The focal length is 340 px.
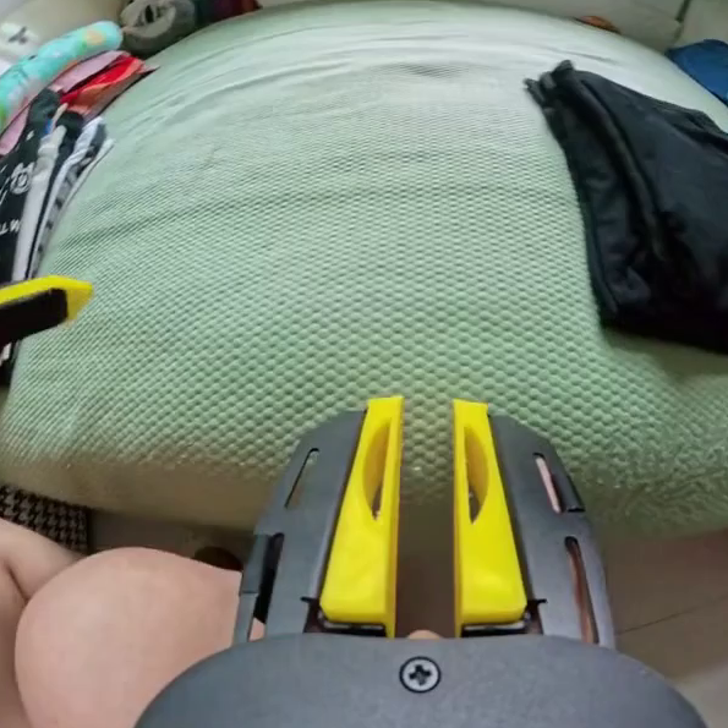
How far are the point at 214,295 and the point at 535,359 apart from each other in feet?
0.74

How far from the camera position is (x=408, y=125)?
0.32 m

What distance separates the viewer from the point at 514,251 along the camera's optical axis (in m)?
0.23

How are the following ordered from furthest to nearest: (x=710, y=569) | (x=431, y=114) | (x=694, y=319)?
(x=710, y=569) > (x=431, y=114) > (x=694, y=319)

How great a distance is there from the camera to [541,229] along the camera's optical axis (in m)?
0.23

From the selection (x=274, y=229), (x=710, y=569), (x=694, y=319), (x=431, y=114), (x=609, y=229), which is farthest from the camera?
(x=710, y=569)

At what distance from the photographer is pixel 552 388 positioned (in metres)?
0.18

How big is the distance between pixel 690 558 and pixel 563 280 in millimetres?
823

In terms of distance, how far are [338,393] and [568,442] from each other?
0.456 ft

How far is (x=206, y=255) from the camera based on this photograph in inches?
10.73

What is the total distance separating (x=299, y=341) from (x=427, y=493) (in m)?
0.12

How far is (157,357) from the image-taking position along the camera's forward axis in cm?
23.7

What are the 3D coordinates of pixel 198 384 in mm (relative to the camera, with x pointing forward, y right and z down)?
(220, -112, 11)

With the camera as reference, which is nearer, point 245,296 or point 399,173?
point 245,296

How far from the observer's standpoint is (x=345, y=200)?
0.28 metres

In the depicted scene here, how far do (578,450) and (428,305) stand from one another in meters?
0.13

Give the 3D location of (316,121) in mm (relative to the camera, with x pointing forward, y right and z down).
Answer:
(342, -64, -273)

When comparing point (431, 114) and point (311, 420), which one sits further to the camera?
point (431, 114)

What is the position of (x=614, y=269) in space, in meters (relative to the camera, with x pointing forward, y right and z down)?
(0.184, 0.162, -0.070)

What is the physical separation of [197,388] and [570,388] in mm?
238

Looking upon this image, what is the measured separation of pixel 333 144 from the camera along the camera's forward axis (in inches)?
12.38

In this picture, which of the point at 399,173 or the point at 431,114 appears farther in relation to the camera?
the point at 431,114

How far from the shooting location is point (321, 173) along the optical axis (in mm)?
297
